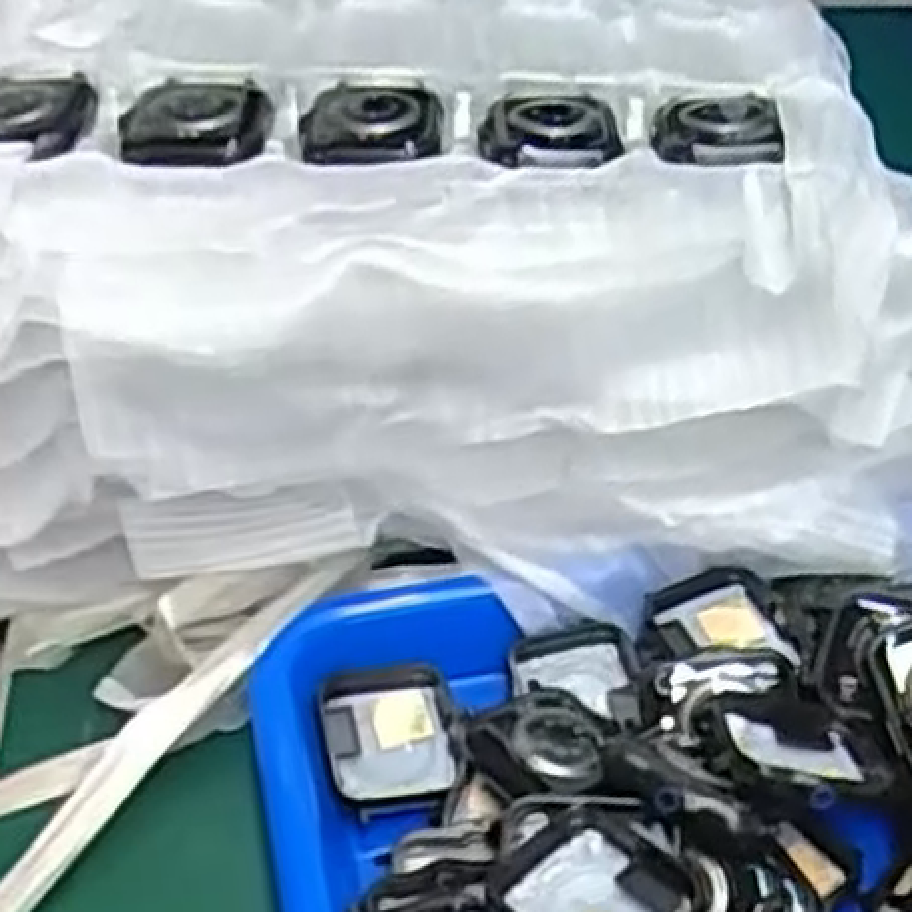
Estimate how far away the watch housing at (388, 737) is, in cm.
39.9
